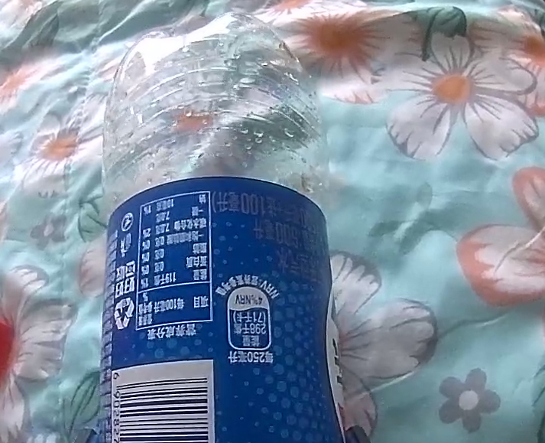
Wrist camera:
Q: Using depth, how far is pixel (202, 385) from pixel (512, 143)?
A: 15.4 cm
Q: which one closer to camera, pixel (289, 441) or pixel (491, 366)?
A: pixel (289, 441)
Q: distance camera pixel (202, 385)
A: 8.5 cm
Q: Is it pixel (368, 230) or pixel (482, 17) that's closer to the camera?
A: pixel (368, 230)
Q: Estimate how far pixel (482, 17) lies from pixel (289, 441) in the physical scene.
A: 21.8 cm
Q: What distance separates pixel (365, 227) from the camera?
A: 16.8 cm
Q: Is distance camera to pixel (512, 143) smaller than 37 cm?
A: yep
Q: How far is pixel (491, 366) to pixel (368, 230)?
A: 6.4 cm
